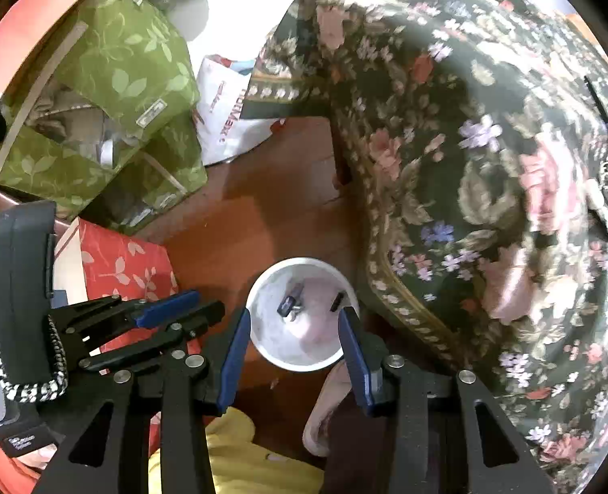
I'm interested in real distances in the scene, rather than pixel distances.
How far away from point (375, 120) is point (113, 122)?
429 millimetres

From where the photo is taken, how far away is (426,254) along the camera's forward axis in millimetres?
167

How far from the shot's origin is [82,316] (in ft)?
0.368

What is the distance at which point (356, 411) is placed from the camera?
0.994ft

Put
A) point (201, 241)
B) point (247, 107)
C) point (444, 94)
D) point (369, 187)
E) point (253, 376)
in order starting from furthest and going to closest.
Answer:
point (201, 241) → point (253, 376) → point (247, 107) → point (369, 187) → point (444, 94)

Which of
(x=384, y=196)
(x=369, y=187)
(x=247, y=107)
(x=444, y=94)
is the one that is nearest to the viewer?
(x=444, y=94)

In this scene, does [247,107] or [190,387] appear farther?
[247,107]

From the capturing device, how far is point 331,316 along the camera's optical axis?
531 mm

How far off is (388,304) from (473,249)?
4.20 inches

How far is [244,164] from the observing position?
2.260 feet

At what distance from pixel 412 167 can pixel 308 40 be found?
0.200m

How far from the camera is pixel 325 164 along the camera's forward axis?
25.55 inches

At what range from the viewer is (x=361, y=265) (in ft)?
0.810

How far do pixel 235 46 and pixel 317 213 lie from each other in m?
0.652

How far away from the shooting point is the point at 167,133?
1.610ft

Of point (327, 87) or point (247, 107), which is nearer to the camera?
point (327, 87)

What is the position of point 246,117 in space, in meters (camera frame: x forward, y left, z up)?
(0.298, 0.075, 0.175)

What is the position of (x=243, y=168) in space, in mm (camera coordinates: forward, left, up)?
(686, 173, 229)

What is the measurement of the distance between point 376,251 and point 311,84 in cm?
22.5

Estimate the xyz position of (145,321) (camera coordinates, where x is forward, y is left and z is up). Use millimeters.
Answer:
(136, 106, -50)

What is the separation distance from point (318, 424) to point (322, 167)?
0.607m

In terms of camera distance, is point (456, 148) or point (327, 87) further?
point (327, 87)

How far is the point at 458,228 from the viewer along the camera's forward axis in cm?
13.9
